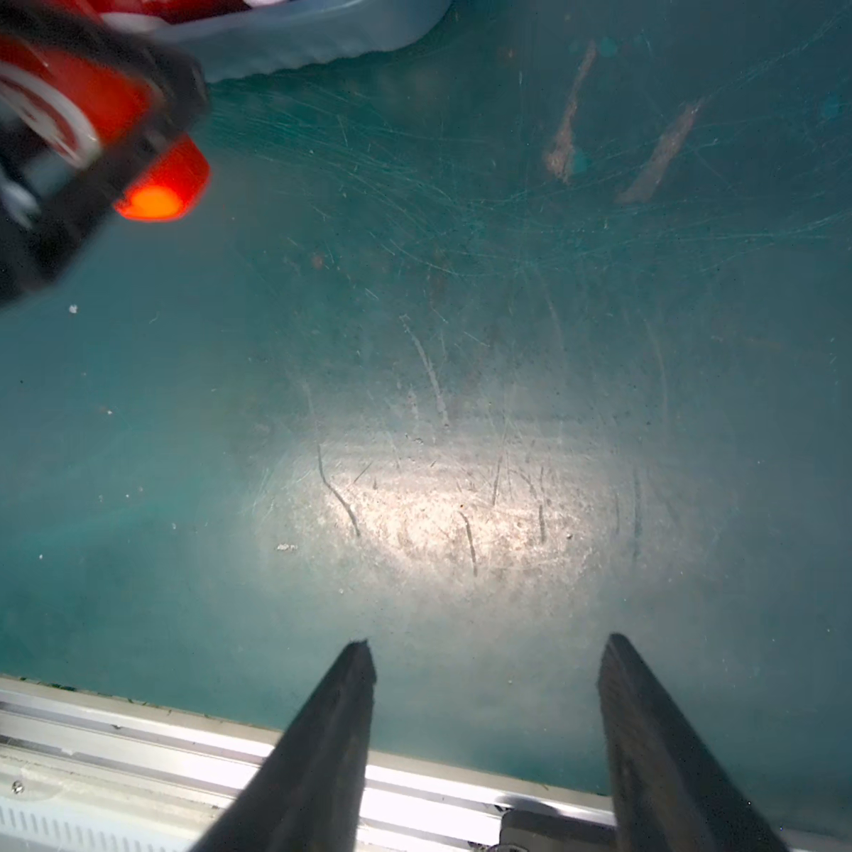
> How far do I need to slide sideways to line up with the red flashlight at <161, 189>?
10.7 centimeters left
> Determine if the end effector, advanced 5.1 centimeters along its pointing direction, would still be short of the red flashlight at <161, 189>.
Yes
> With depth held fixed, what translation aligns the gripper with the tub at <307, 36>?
7.3 centimeters left and 12.9 centimeters up
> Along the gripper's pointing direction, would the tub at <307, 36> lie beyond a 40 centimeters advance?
No
